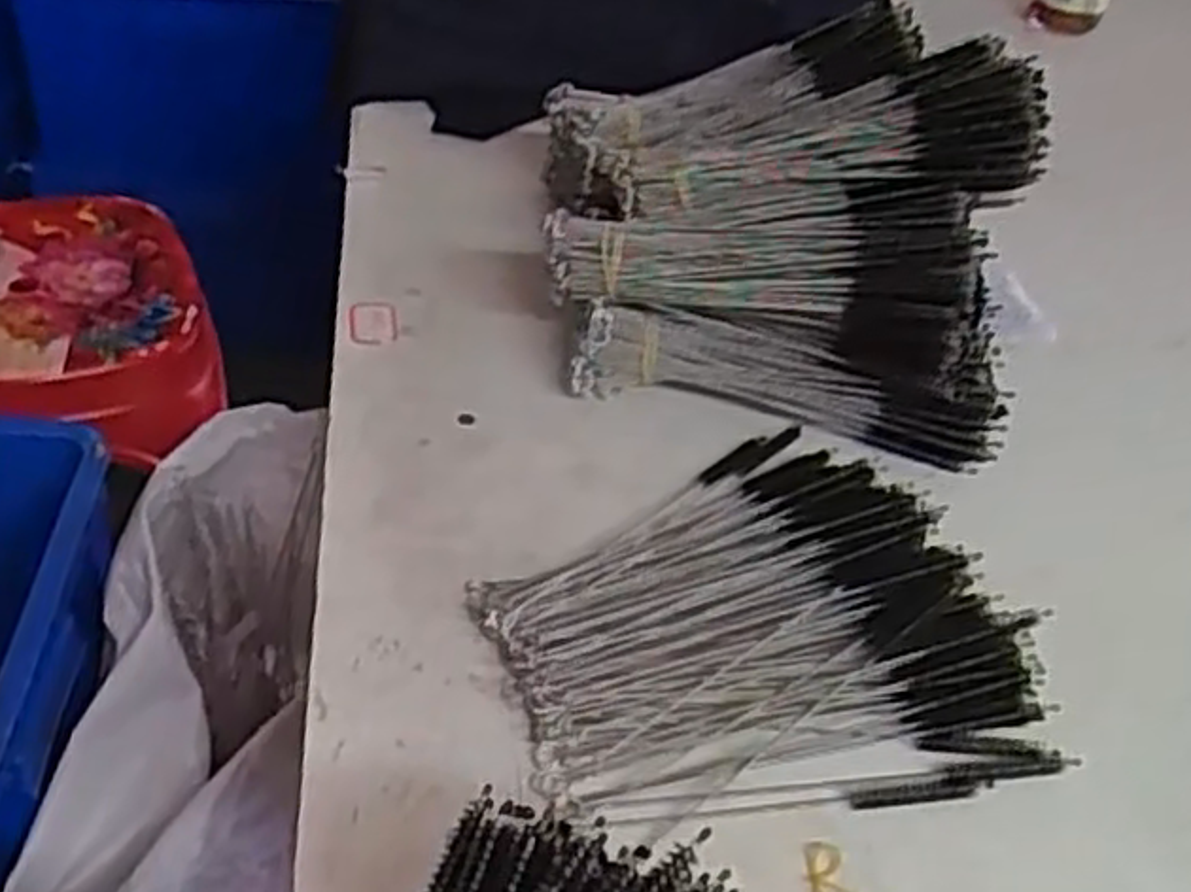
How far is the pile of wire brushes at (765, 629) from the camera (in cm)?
52.3
